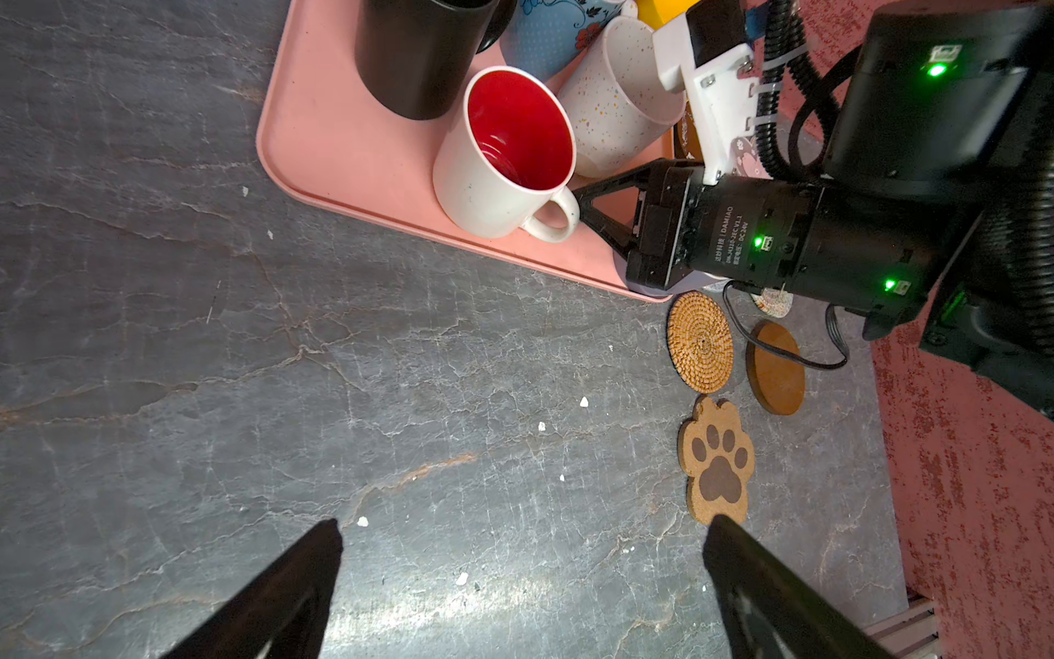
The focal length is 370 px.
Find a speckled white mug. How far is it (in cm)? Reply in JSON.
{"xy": [620, 108], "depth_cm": 28.7}
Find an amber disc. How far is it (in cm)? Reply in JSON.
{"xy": [697, 325], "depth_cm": 42.0}
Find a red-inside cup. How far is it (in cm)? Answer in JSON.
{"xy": [517, 119], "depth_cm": 28.7}
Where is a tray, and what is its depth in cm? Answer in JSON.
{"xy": [349, 156], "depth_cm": 27.0}
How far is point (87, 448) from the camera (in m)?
0.187
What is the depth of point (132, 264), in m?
0.207
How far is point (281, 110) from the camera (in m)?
0.252
